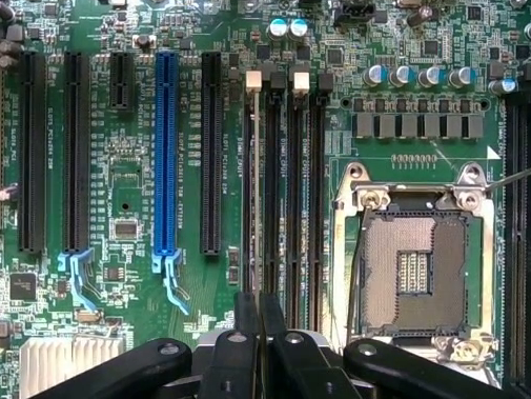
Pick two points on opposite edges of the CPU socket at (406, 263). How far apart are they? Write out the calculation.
Actual size ≈ 7.7 cm
Endpoints: (333, 263), (493, 263)
Size in pixels = 493 - 333 = 160 px
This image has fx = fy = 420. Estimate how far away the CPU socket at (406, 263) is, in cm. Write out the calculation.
Distance = focal length × actual size / size in pixels = 420 × 7.7 / 160 = 20.2 cm
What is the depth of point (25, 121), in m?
0.186
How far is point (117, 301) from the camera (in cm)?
19.2
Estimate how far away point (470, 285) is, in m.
0.194
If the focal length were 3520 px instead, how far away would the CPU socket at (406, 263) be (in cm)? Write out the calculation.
Distance = focal length × actual size / size in pixels = 3520 × 7.7 / 160 = 169.4 cm
